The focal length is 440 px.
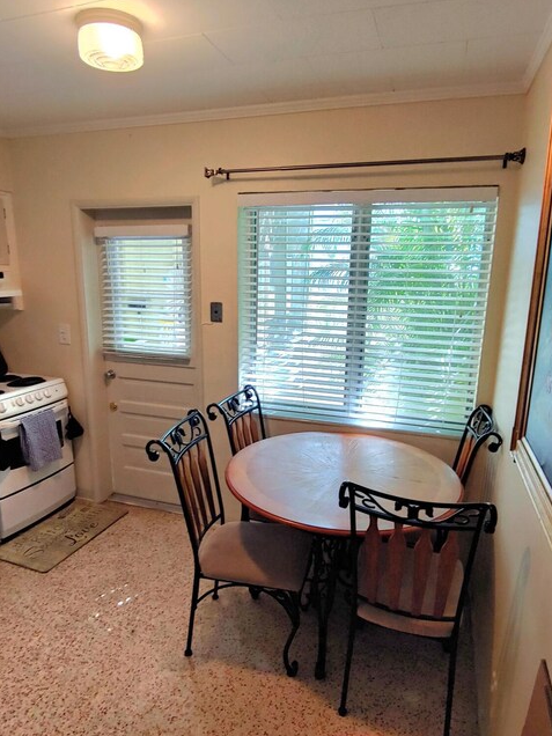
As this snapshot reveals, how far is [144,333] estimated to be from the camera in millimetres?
3110

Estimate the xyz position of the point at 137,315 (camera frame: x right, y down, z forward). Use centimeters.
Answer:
(-98, -37, 310)

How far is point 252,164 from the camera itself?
257cm

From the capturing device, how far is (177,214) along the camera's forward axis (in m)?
2.92

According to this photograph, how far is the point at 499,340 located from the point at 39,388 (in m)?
2.83

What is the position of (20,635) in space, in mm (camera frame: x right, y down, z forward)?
(-1217, 1277, 2054)

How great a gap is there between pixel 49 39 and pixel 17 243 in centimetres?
172

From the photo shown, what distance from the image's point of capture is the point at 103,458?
3310mm

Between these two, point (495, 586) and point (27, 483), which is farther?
point (27, 483)

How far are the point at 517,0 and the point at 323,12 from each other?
64 cm

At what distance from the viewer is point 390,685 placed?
1.83 metres

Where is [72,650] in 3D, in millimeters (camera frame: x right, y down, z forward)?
(-931, 1295, 1973)

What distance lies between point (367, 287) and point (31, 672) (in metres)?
2.45

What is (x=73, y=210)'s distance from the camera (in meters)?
2.97

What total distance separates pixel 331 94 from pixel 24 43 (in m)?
1.40

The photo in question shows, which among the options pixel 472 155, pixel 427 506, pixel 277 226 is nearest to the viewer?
pixel 427 506

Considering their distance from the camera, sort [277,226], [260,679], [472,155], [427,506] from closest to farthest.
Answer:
[427,506]
[260,679]
[472,155]
[277,226]

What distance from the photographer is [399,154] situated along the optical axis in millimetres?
2304

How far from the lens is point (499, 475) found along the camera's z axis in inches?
74.4

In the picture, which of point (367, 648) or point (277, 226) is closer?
point (367, 648)

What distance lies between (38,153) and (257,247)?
1694 mm

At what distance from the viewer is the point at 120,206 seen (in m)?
2.88

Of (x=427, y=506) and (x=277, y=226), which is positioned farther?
(x=277, y=226)
